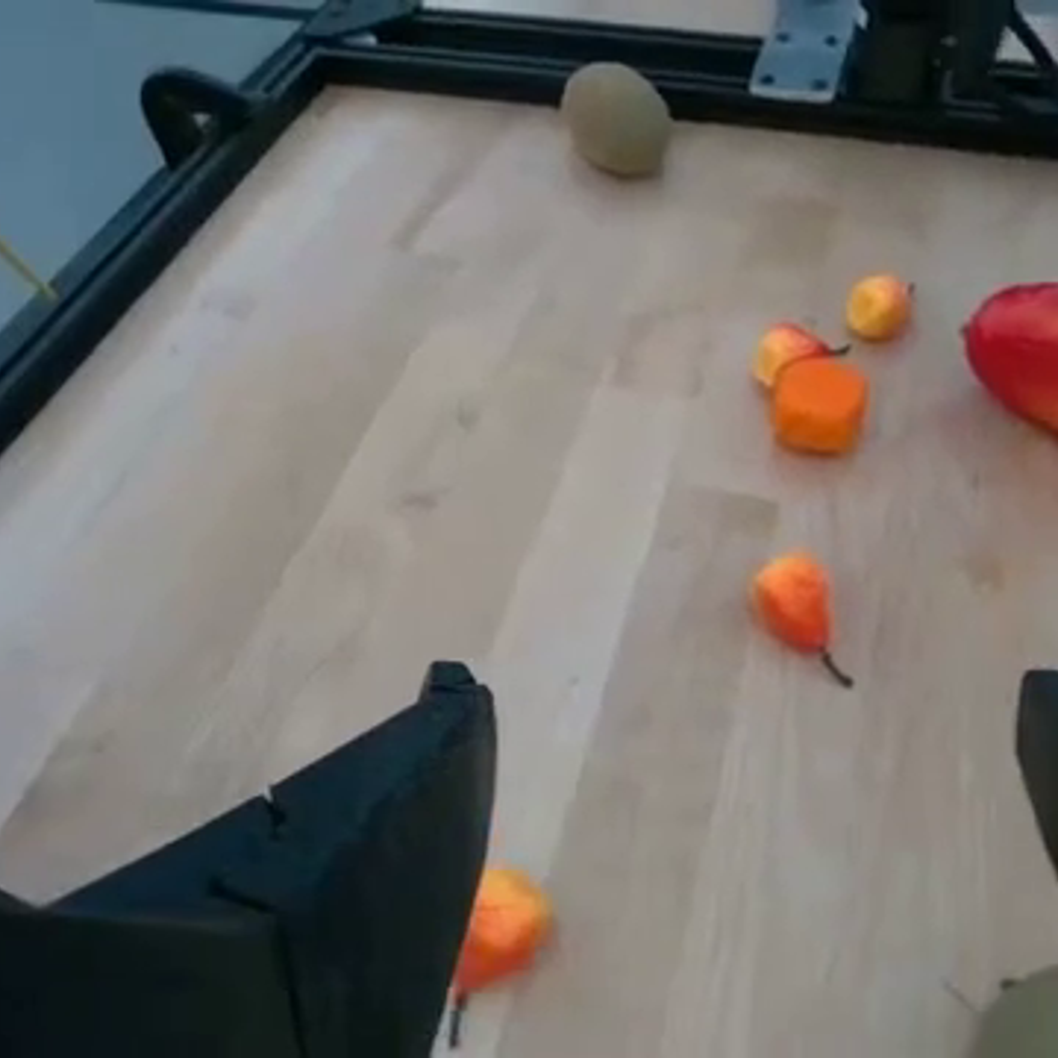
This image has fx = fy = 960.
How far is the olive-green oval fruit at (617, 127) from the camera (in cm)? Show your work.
Physical size ≈ 5.9 cm
Endpoints: (617, 66), (617, 174)
Apparent size = 174 - 66 = 108 px
Distance = focal length · physical size / apparent size = 960 · 5.9 / 108 = 52.4 cm
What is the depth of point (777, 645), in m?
0.357
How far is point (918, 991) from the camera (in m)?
0.283
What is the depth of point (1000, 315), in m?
0.402
